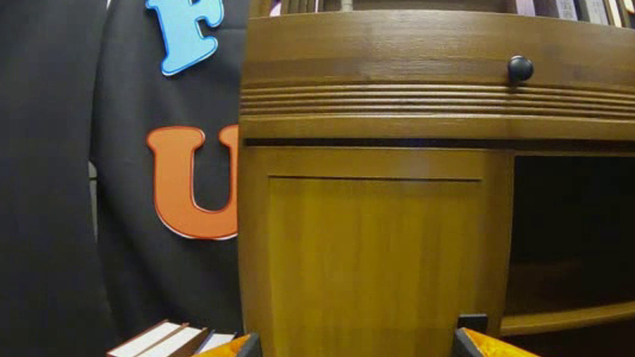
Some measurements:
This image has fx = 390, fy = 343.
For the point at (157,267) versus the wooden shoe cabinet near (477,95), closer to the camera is the wooden shoe cabinet near (477,95).
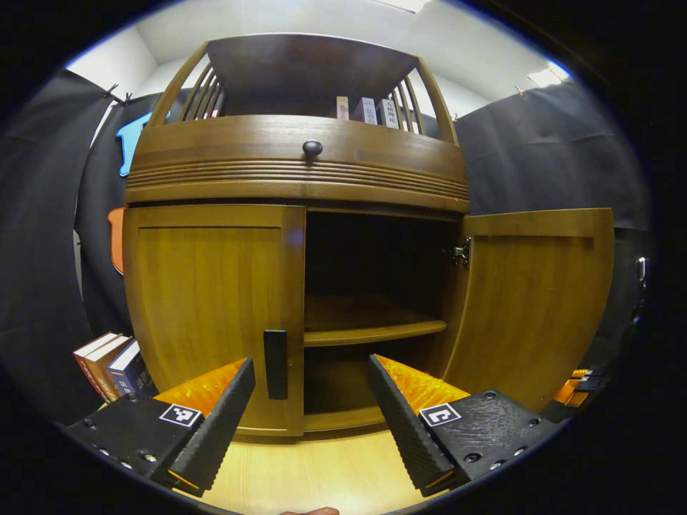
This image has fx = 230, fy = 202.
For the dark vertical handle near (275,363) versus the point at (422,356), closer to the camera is the dark vertical handle near (275,363).
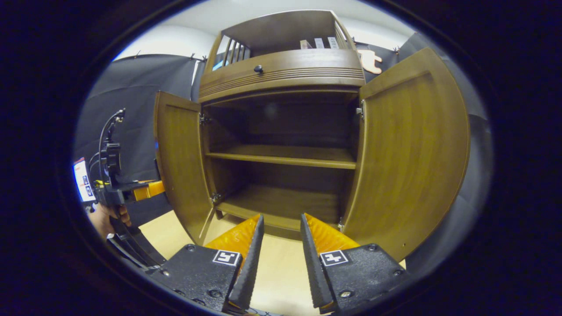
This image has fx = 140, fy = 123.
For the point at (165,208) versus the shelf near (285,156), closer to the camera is the shelf near (285,156).
